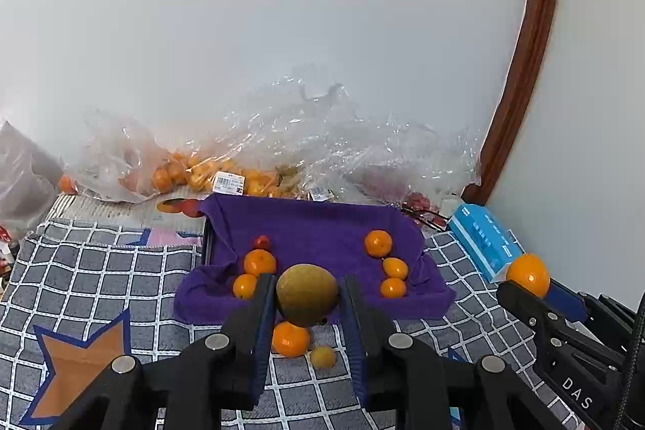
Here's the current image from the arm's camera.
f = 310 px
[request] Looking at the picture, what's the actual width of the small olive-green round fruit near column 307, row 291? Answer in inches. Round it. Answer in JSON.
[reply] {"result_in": 1}
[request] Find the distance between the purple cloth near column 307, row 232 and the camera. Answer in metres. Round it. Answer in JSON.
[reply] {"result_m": 0.49}
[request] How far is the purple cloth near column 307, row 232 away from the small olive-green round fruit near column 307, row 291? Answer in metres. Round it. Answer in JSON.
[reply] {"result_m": 0.38}
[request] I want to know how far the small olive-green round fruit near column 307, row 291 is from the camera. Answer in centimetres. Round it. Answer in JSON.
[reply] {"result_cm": 11}
